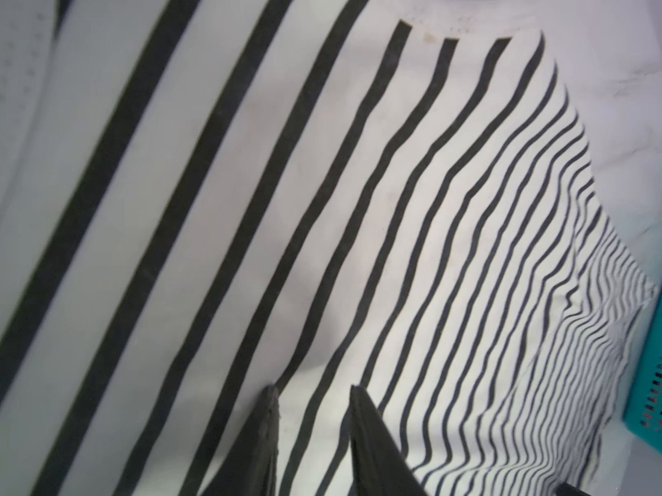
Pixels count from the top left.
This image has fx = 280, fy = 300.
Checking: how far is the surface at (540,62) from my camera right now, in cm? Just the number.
14.9
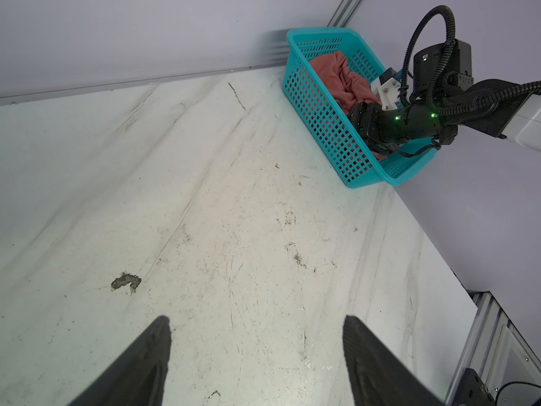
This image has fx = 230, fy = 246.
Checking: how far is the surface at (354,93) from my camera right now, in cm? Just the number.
56.6
